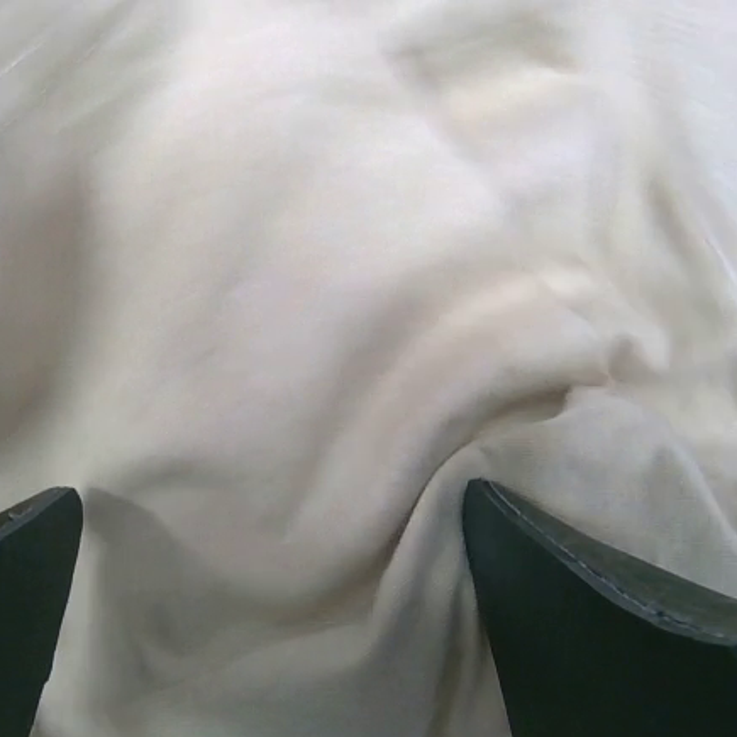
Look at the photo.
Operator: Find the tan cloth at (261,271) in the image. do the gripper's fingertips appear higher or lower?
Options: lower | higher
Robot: lower
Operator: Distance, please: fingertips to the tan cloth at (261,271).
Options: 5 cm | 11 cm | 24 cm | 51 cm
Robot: 5 cm
